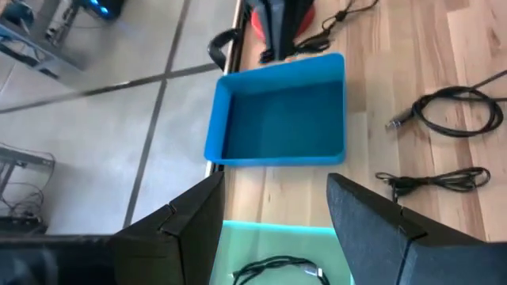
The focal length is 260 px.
**If we only count the gripper's forward direction, how far is the blue bin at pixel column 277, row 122 from the fingertips? Answer in centimeters.**
40.3

**Does the ray from the fingers go within 4 cm of the blue bin?**
No

